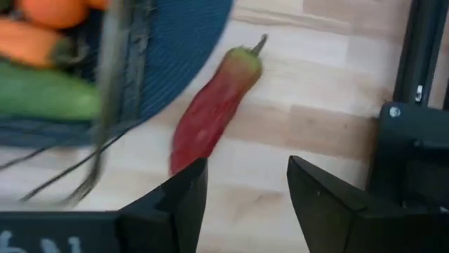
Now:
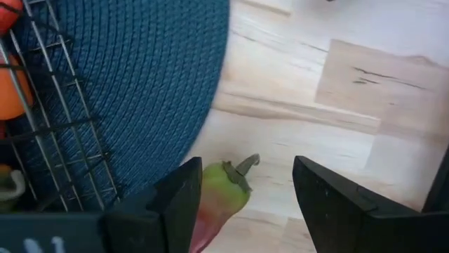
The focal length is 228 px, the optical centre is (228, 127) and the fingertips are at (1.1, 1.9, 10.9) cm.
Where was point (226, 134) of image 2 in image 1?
[240, 37]
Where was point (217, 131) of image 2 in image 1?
[233, 35]
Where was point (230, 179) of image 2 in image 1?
[247, 56]
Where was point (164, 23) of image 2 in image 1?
out of view
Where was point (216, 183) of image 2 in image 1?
[238, 55]
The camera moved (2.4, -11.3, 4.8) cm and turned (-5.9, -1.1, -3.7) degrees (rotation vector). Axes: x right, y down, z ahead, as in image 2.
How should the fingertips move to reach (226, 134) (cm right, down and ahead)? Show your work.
Same point in image 1: (240, 37)
Lens distortion: small
Without the rotation = (240, 37) rotated by (5.9, 1.1, 3.7) degrees = (252, 10)
Parallax in y = 10 - 134 = -124 px
Pixels from centre = 10 - 127 = -117 px
Depth = (focal length * move down - pixels from centre * move ahead) / parallax = (228 * (-11.3) - (-117) * 4.8) / (-124) = (-2576.4 - (-561.6)) / (-124) = -2014.8 / (-124) = 16.2 cm
Right of the camera = (x - centre x) * depth / focal length = (226 - 228) * 16.2 / 228 = -0.1 cm
Down from the camera = (y - centre y) * depth / focal length = (134 - 127) * 16.2 / 228 = 0.5 cm
Offset = (right, down, depth) - fingertips = (-0.1, 0.5, 16.2) - (1.1, 1.9, 10.9) = (-1.2, -1.4, 5.3) cm
Between the fingers? no
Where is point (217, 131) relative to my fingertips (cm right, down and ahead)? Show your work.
Same point in image 1: (233, 35)
Lens distortion: small
Without the rotation = (233, 35) rotated by (5.9, 1.1, 3.7) degrees = (245, 7)
Parallax in y = 7 - 131 = -124 px
Pixels from centre = 7 - 127 = -120 px
Depth = (focal length * move down - pixels from centre * move ahead) / parallax = (228 * (-11.3) - (-120) * 4.8) / (-124) = (-2576.4 - (-576)) / (-124) = -2000.4 / (-124) = 16.1 cm
Right of the camera = (x - centre x) * depth / focal length = (217 - 228) * 16.1 / 228 = -0.8 cm
Down from the camera = (y - centre y) * depth / focal length = (131 - 127) * 16.1 / 228 = 0.3 cm
Offset = (right, down, depth) - fingertips = (-0.8, 0.3, 16.1) - (1.1, 1.9, 10.9) = (-1.9, -1.6, 5.2) cm
Between the fingers? no
